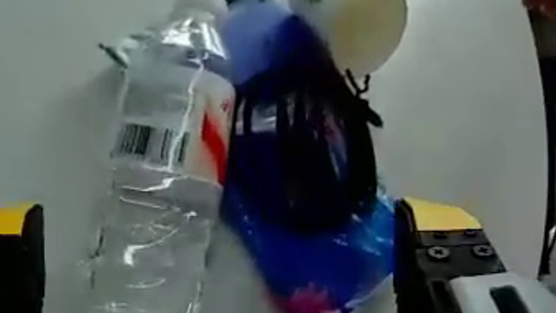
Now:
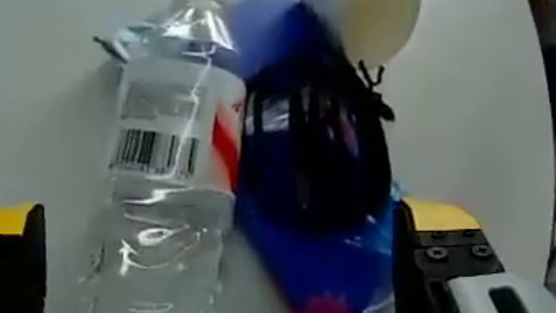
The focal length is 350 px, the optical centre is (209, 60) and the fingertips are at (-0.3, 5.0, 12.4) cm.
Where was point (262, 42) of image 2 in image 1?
[255, 50]
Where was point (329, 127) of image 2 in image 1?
[315, 130]
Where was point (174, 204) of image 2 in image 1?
[167, 191]
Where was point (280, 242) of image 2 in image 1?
[268, 238]
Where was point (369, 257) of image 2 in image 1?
[353, 253]
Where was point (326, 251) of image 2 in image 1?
[312, 247]
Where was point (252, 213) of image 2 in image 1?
[240, 208]
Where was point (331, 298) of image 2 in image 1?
[314, 291]
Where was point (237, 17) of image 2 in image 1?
[232, 27]
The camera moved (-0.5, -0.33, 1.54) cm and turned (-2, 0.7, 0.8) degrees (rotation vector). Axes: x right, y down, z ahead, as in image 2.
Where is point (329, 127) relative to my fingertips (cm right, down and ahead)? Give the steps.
Same point in image 1: (315, 130)
Lens distortion: too large to triangulate
Estimated depth ≈ 17.9 cm
Right of the camera ≈ 6.5 cm
Down from the camera ≈ 3.6 cm
From the fingertips = (right, down, depth) − fingertips = (6.5, 3.6, 17.9) − (-0.3, 5.0, 12.4) = (6.8, -1.4, 5.5) cm
Would closing now pinch that exact spot? no
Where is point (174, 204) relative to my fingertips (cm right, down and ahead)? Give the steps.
Same point in image 1: (167, 191)
Lens distortion: small
Corrected for the turn = (167, 191) rotated by (2, -0.7, -0.8) degrees = (165, 178)
Disparity in y = 178 − 204 = -26 px
Pixels from centre = 178 − 60 = 118 px
Depth = (focal length × move down − pixels from centre × move ahead) ÷ disparity = (350 × (-0.33) − 118 × 1.54) ÷ (-26) = (-115.5 − 181.72) ÷ (-26) = -297.22 ÷ (-26) = 11.4 cm
Right of the camera ≈ -1.2 cm
Down from the camera ≈ 5.0 cm
From the fingertips = (right, down, depth) − fingertips = (-1.2, 5.0, 11.4) − (-0.3, 5.0, 12.4) = (-0.9, 0.0, -1.0) cm
Would closing now pinch that exact spot? yes
